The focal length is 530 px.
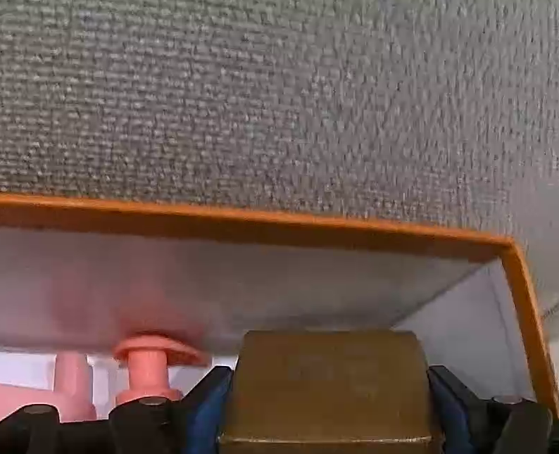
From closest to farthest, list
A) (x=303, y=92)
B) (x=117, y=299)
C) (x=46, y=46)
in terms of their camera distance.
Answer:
(x=46, y=46) < (x=303, y=92) < (x=117, y=299)

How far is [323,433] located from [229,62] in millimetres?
85

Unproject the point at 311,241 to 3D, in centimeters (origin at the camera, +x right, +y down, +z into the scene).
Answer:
(0.7, 0.3, 12.0)

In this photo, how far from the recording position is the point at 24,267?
121mm

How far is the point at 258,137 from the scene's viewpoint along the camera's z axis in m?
0.12

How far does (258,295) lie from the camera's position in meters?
0.15

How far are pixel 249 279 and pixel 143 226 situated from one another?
3.9cm

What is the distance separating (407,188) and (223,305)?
0.06 metres

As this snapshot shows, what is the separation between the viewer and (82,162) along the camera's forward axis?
0.388 feet

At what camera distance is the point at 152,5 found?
0.10m

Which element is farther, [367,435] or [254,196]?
[254,196]

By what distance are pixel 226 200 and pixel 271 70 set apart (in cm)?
3.7

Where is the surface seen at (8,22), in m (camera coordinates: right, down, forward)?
(-0.056, -0.042, 0.092)

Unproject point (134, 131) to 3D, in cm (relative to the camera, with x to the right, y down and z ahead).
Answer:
(-3.3, -2.2, 11.6)

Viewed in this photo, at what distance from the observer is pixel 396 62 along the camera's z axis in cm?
11.7

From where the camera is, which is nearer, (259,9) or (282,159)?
(259,9)

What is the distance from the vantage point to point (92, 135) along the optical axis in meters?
0.11

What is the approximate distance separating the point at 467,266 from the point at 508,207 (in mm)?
37

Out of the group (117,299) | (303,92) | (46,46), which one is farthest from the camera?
(117,299)

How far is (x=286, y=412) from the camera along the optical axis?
0.12m

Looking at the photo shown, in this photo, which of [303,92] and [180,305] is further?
[180,305]

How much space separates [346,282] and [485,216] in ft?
0.18

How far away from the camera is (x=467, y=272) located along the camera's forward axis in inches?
5.67
